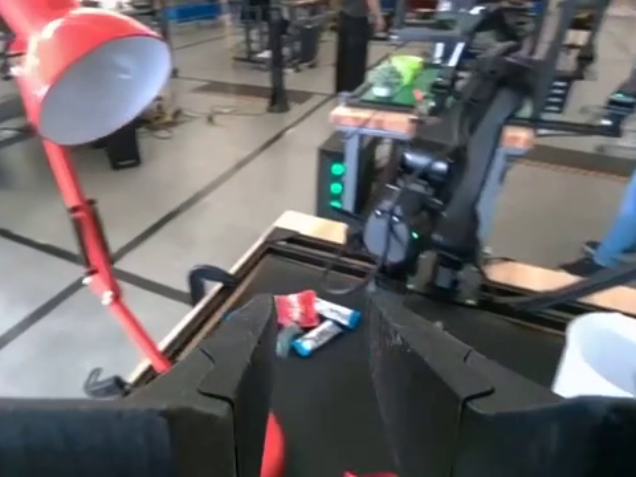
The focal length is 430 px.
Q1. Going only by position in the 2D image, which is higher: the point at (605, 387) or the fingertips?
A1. In the 2D image, the fingertips appear higher than the point at (605, 387).

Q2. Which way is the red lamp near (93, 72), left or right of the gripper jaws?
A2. Compared with the jaws, the red lamp near (93, 72) is off to the left.

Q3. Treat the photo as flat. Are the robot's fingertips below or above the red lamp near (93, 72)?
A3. In the photo, the robot's fingertips are below the red lamp near (93, 72).

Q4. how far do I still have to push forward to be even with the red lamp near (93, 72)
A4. To be level with the red lamp near (93, 72), the gripper must still advance 251mm.

